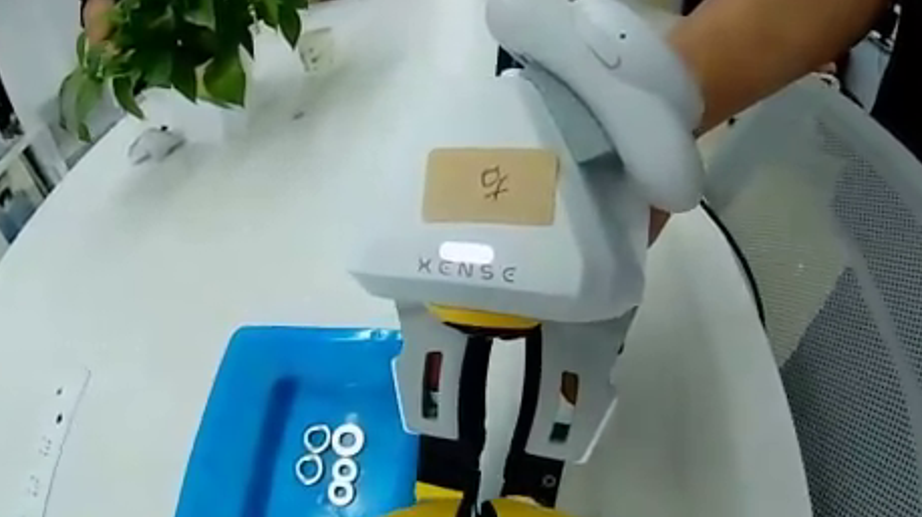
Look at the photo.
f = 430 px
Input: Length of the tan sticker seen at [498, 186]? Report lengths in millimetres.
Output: 25
